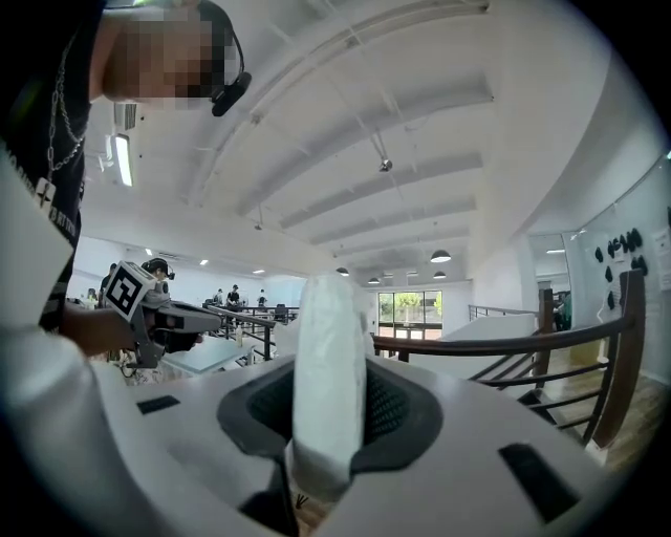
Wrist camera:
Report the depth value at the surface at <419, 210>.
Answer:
3.943 metres
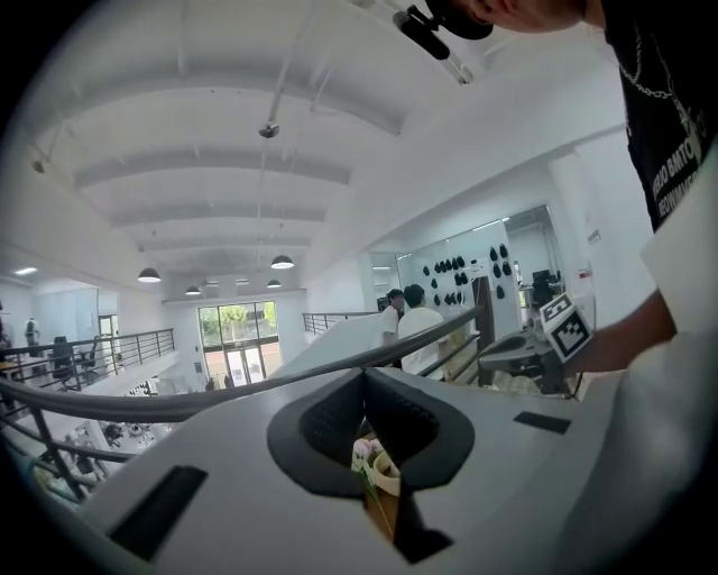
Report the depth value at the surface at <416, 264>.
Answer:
4.277 metres
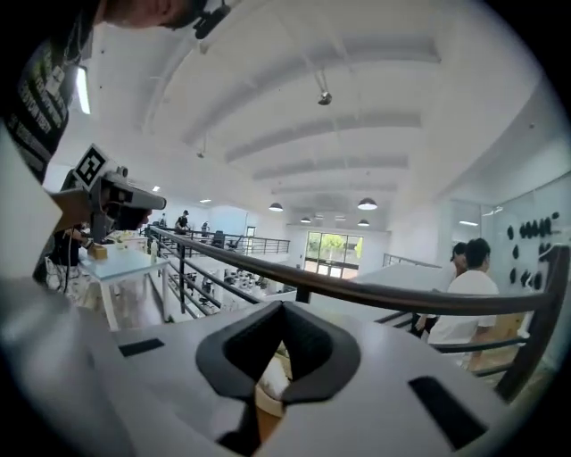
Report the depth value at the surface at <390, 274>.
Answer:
1.422 metres
